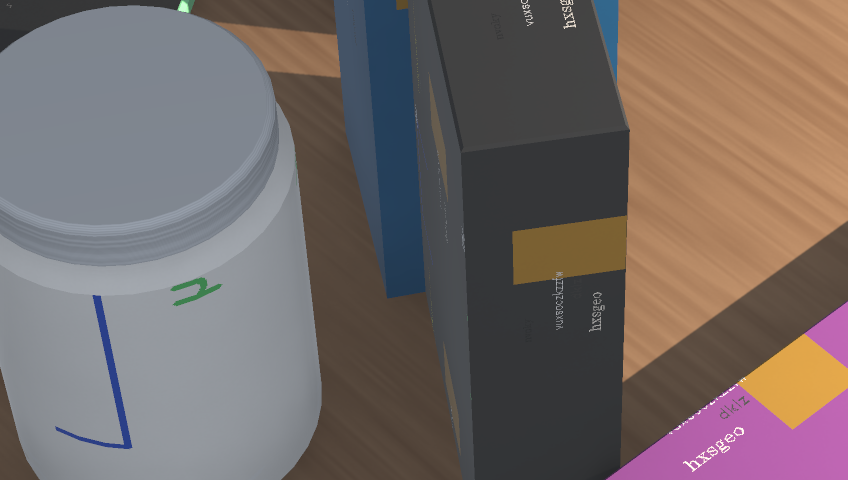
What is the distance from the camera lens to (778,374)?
70.1 centimetres

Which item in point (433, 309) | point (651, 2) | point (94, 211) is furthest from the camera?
point (651, 2)

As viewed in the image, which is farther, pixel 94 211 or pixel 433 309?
pixel 433 309

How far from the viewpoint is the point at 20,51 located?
26.25 inches

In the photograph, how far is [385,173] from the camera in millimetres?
729

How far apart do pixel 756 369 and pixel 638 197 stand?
10.5 cm

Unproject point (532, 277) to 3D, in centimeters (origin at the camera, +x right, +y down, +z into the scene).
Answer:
(2.6, 0.9, 62.3)

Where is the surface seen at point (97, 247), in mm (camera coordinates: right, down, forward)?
(-79, 2, 630)

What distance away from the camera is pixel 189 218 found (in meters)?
0.630

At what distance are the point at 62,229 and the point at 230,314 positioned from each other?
0.053 meters

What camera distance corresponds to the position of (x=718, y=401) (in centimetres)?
69.6

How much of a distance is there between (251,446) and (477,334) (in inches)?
3.68

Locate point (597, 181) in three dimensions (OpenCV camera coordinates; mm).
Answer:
(40, -13, 601)

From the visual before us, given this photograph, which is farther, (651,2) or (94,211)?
(651,2)

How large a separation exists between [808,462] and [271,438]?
0.144 m

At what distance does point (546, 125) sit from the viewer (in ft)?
1.935

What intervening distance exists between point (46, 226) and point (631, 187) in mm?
228

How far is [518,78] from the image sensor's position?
600 mm

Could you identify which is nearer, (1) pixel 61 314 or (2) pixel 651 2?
(1) pixel 61 314

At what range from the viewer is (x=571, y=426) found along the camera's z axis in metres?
0.670

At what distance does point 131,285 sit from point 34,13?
0.230 meters

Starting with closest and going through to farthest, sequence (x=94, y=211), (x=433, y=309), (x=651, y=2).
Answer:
(x=94, y=211) → (x=433, y=309) → (x=651, y=2)

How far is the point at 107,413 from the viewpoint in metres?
0.675
